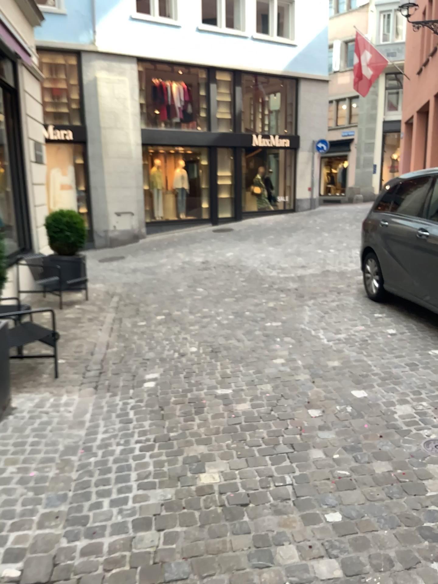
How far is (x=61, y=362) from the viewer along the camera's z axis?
4.49m

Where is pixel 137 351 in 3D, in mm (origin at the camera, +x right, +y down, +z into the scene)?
(-766, 620, 4656)

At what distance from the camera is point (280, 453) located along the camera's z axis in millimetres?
2680

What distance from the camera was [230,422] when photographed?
3.11m

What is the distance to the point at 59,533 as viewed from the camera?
2180mm

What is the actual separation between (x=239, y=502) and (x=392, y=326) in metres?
3.05

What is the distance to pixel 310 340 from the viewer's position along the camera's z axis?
4605mm

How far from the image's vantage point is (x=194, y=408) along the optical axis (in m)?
3.36

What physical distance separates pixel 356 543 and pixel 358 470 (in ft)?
1.68

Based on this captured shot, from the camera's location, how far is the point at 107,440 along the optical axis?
2.98m

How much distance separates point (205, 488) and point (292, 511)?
0.45 metres

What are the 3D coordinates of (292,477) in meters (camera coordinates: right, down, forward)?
(0.37, 0.95, 2.46)

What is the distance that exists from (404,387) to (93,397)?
2.23 m

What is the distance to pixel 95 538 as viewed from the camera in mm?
2135

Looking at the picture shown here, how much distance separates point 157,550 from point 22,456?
3.94 ft

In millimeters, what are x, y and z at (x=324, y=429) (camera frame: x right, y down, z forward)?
(627, 849, 2924)

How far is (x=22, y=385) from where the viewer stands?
12.9 feet
